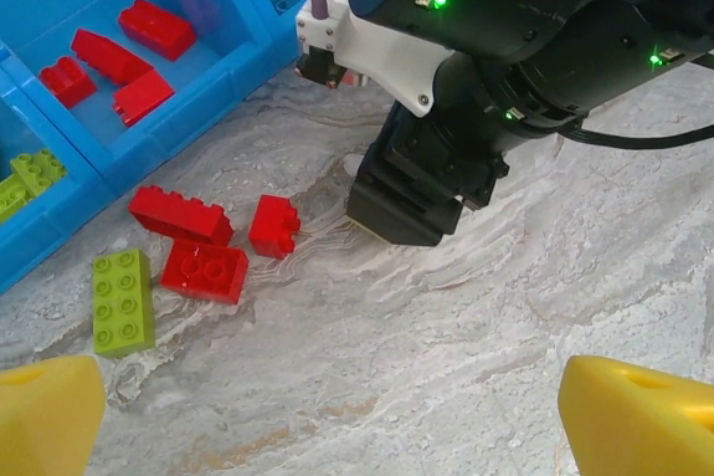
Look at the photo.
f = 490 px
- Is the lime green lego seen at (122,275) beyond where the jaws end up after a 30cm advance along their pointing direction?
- No.
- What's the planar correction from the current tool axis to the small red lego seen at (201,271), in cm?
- The in-plane displacement from the gripper axis to the small red lego seen at (201,271) amounts to 8.0cm to the left and 10.2cm down.
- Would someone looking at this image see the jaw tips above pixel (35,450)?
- Yes.
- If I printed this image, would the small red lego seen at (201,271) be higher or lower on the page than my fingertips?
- The small red lego seen at (201,271) is higher in the image.
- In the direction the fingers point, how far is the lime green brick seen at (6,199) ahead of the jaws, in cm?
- Still 24.9cm.
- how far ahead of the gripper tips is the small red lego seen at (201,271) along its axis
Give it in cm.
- It's 19.0cm.
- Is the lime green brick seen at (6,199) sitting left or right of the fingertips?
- The answer is left.
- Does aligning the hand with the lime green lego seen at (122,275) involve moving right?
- No.
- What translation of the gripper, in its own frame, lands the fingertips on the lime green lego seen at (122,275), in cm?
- The gripper should go 13.2cm to the left, 10.5cm down and 19.0cm forward.
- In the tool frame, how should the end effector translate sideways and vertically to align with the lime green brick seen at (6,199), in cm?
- You'd move 23.6cm to the left and 8.0cm down.
